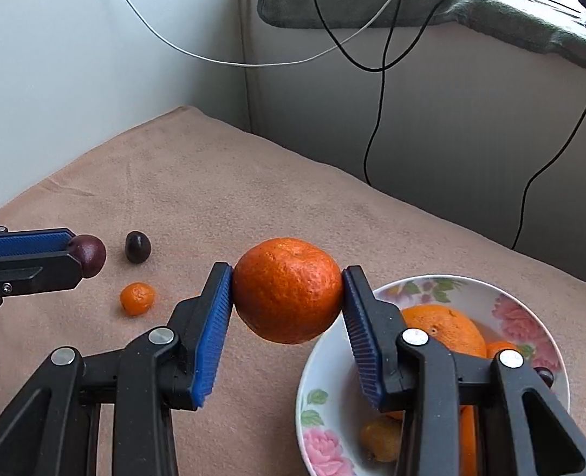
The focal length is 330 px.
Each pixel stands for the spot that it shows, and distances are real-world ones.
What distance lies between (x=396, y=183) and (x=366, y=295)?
0.398 meters

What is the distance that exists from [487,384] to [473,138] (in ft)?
1.191

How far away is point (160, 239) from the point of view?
292mm

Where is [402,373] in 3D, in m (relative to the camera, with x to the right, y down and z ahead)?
(0.026, 0.034, 0.074)

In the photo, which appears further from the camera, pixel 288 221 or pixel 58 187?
pixel 58 187

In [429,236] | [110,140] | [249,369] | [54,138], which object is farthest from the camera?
[110,140]

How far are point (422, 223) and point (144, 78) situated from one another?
399 mm

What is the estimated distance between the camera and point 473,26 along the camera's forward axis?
26.9 centimetres

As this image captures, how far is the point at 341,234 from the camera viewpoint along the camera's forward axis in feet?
0.954

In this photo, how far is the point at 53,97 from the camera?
0.299 meters

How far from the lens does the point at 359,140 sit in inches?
18.21

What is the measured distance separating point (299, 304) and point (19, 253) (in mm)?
150

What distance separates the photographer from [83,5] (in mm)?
261

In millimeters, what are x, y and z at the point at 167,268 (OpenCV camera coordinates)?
(-107, 28, 271)

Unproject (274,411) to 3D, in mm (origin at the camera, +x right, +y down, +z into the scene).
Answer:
(-11, 111, 191)

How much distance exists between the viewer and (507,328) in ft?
0.637

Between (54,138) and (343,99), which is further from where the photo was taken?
(343,99)

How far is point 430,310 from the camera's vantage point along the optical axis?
175 millimetres

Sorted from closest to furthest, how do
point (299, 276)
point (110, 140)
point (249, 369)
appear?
point (299, 276)
point (249, 369)
point (110, 140)

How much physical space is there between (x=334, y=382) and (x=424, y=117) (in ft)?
1.089

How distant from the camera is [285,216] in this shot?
30.5cm

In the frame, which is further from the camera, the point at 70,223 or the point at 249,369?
the point at 70,223

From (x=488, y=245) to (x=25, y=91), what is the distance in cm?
52.0
